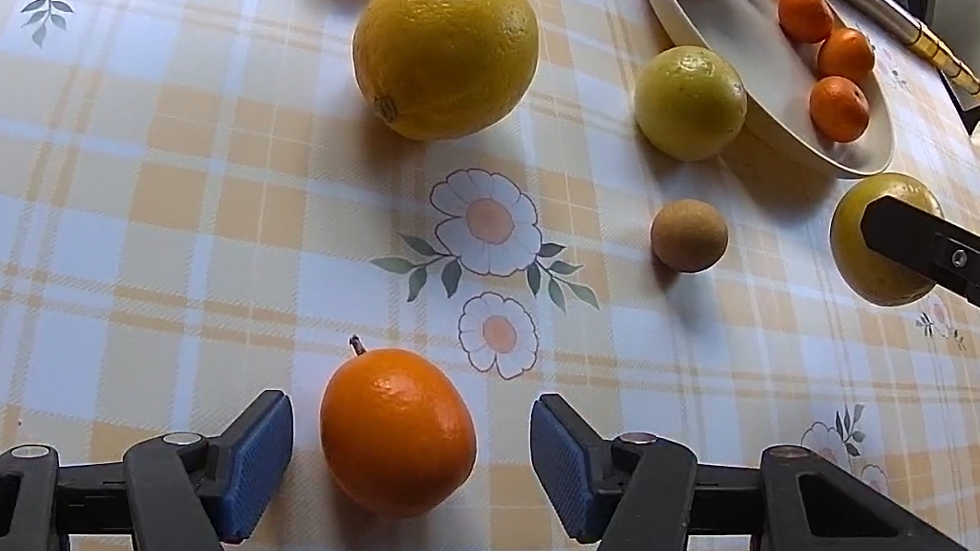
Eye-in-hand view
> Sweeping your gaze down the frame from its upper edge, which would you notice first, the orange mandarin at (x=396, y=431) or the yellow lemon?
A) the orange mandarin
B) the yellow lemon
B
> If this image had been mistakenly mirrored left-to-right, on which side of the orange mandarin at (x=396, y=431) would the yellow-green citrus appear, left or right?
A) right
B) left
B
> In a per-half count of items, which half's total, right or left, does the yellow-green citrus add to?
A) right
B) left
A
> Scrolling through this picture from its lower end, which of the orange mandarin at (x=396, y=431) or the yellow lemon do you come across first?
A) the yellow lemon
B) the orange mandarin
B
> Switching sharp focus from the yellow-green citrus to the orange mandarin at (x=396, y=431), should the focus distance move nearer or farther?
A) nearer
B) farther
A
